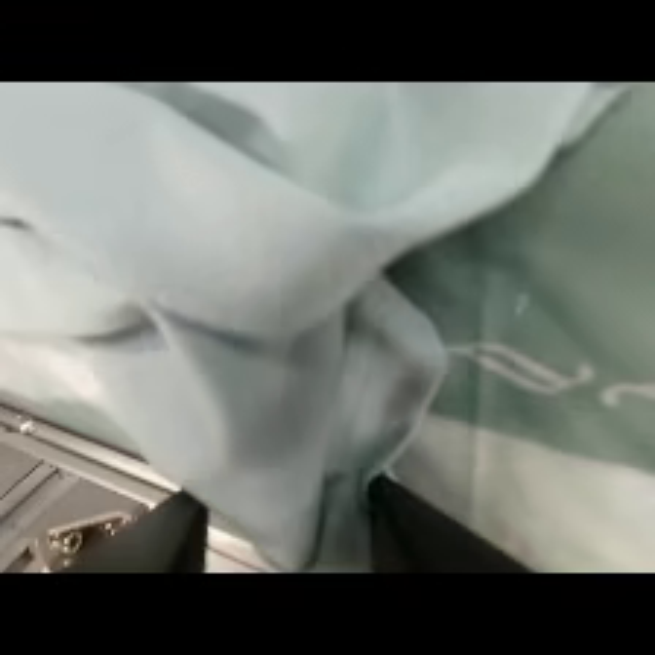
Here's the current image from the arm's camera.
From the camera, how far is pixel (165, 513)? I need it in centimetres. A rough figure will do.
It's 16 centimetres away.
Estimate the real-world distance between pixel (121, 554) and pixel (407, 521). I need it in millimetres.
Somewhere around 66 millimetres.
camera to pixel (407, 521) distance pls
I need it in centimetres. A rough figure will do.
I'd estimate 16 centimetres.
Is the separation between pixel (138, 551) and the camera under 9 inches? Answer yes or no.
Yes.
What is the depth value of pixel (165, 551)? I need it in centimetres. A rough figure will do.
I'd say 14 centimetres.
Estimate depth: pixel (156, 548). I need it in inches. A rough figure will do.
It's roughly 6 inches from the lens.
